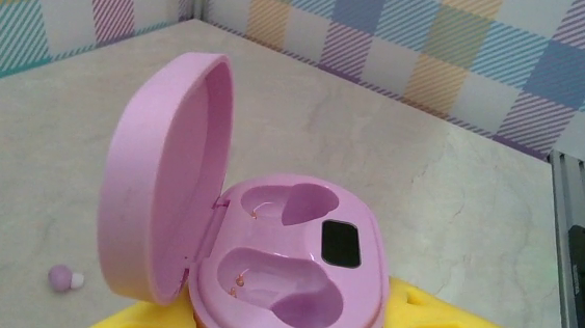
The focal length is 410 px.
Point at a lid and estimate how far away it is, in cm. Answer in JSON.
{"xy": [169, 182], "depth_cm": 8.2}
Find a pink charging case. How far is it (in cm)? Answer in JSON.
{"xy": [277, 256], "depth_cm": 8.3}
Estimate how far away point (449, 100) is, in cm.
72.6
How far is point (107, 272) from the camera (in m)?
0.06
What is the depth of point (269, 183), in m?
0.11
